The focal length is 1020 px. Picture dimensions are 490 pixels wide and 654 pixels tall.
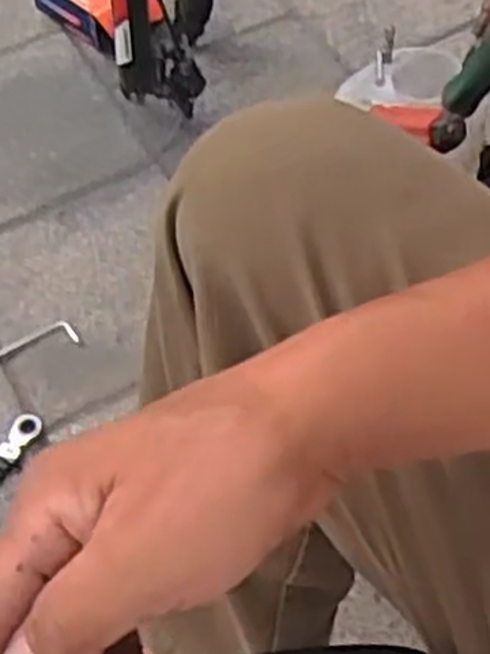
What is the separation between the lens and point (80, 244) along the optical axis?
1.03m

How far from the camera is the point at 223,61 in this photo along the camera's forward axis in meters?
1.16

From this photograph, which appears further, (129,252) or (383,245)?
(129,252)

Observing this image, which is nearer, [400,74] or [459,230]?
[459,230]

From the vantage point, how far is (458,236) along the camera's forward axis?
41.3 centimetres

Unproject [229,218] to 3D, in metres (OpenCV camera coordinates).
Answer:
(-0.006, -0.044, 0.417)

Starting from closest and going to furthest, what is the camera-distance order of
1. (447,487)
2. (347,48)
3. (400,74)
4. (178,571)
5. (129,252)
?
(178,571) < (447,487) < (400,74) < (129,252) < (347,48)

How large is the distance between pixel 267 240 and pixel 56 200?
0.70 m

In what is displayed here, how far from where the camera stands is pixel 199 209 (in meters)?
0.42

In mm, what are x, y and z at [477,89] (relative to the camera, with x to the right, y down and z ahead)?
(151, -153, 674)

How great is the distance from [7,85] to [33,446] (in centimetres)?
46.7

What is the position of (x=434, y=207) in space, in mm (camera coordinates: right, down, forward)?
(77, -48, 419)

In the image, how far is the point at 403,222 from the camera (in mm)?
411

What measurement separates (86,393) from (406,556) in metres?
0.59

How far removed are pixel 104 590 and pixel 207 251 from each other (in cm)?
17.4

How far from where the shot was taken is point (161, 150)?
1.10 metres

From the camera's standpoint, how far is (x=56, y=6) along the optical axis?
1.20 meters

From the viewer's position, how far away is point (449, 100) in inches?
27.07

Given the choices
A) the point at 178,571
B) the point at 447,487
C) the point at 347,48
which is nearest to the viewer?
the point at 178,571

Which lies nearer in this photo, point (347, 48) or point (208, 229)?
point (208, 229)

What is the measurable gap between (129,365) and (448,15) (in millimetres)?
575

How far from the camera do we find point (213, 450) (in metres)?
0.30

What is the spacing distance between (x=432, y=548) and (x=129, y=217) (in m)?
0.69
